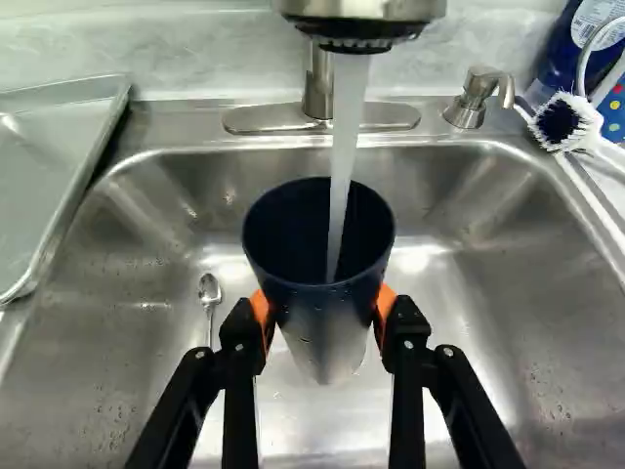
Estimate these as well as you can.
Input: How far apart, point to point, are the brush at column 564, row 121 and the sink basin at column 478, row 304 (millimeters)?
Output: 271 mm
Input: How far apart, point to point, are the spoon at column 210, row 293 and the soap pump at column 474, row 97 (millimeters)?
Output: 472 mm
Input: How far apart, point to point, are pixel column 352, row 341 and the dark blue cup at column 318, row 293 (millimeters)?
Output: 69 mm
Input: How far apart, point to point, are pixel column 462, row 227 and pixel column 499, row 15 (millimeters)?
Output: 291 mm
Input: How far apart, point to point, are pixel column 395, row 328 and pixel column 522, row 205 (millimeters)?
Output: 299 mm
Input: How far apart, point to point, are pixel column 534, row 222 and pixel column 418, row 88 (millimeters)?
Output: 251 mm
